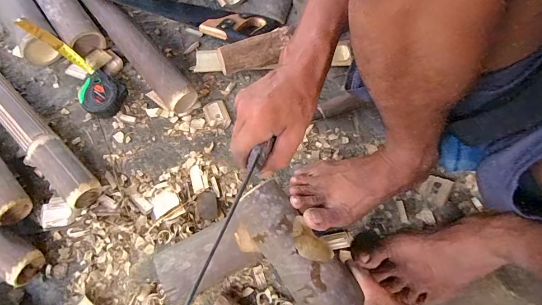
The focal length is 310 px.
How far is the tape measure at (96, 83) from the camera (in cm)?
62.6
